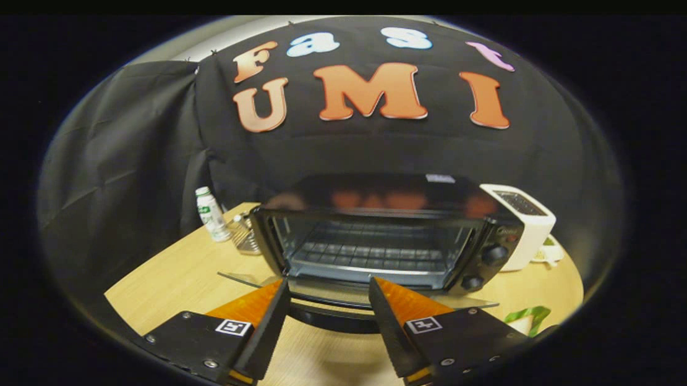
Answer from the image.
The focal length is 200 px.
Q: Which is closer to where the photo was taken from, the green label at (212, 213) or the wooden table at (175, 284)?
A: the wooden table
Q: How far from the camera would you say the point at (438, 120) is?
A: about 64.0 centimetres
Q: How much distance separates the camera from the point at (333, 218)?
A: about 22.5 centimetres
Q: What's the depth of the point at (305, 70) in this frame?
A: about 69.7 centimetres
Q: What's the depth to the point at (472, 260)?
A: about 18.7 centimetres
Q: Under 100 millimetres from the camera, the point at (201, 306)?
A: nope
